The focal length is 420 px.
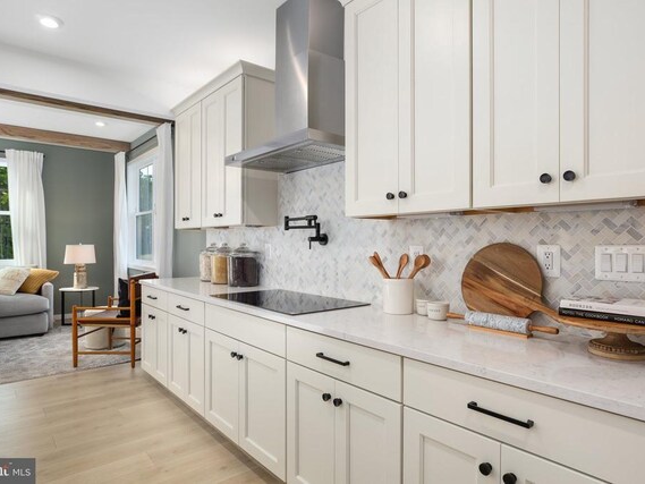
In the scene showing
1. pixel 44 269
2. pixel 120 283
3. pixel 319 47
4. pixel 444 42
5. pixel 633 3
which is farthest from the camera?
pixel 44 269

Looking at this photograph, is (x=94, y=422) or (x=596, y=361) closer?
(x=596, y=361)

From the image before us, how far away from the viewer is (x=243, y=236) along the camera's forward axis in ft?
11.5

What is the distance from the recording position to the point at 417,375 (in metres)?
1.32

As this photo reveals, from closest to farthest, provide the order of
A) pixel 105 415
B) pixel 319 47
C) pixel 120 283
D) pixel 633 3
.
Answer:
pixel 633 3, pixel 319 47, pixel 105 415, pixel 120 283

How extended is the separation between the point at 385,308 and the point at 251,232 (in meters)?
1.70

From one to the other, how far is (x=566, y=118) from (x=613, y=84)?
0.14 m

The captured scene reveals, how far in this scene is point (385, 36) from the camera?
1827 mm

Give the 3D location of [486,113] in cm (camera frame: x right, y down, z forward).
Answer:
(57, -44, 146)

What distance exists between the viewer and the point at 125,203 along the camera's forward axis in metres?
6.17

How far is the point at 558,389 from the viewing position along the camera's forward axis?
998mm

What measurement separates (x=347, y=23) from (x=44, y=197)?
5892mm

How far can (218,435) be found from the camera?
255cm

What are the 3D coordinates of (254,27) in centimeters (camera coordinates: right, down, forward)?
(-47, -148, 289)

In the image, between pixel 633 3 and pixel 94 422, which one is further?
pixel 94 422

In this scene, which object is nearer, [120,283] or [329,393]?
[329,393]

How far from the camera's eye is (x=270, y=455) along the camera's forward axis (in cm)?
197

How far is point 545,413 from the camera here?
1.04m

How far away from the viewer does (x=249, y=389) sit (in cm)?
213

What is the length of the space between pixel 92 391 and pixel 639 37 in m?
3.82

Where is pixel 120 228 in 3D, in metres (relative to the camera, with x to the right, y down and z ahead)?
(-2.95, -0.20, 6.12)

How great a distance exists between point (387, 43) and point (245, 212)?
4.96ft

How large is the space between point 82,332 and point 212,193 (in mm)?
3171
